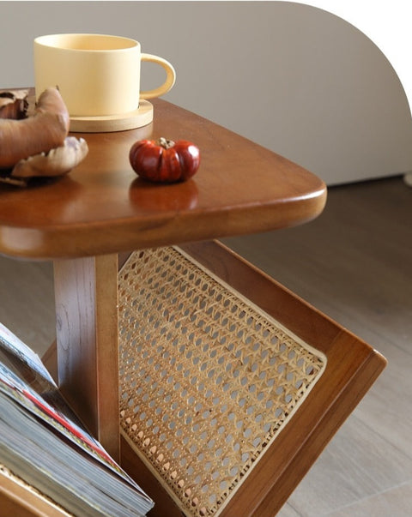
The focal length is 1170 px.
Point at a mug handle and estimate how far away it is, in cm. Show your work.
Position in the image: (167, 79)
Opposite edges: (159, 96), (160, 57)
Size in the image = sqrt((160 - 159)**2 + (96 - 57)**2) = 39 px
Physical size ~ 3.3 cm
Distance from the camera = focal length * physical size / size in the image = 1170 * 3.3 / 39 = 99.0 cm
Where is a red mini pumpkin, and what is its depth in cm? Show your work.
Position in the image: (165, 159)
Opposite edges: (129, 158), (199, 161)
Size in the image = sqrt((199 - 129)**2 + (161 - 158)**2) = 70 px
Physical size ~ 4.9 cm
Distance from the camera = focal length * physical size / size in the image = 1170 * 4.9 / 70 = 81.9 cm
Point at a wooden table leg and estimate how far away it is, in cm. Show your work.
Position in the image: (90, 342)
Opposite edges: (81, 258), (118, 460)
Size in the image = sqrt((118 - 81)**2 + (460 - 258)**2) = 205 px
Physical size ~ 17.2 cm
Distance from the camera = focal length * physical size / size in the image = 1170 * 17.2 / 205 = 98.2 cm
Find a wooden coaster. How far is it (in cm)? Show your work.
Position in the image: (114, 121)
Opposite edges: (70, 128), (152, 114)
Size in the image = sqrt((152 - 70)**2 + (128 - 114)**2) = 83 px
Physical size ~ 6.6 cm
Distance from the camera = focal length * physical size / size in the image = 1170 * 6.6 / 83 = 93.0 cm
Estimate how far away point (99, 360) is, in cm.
95.3
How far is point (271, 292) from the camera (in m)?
1.037
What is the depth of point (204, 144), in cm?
92.6
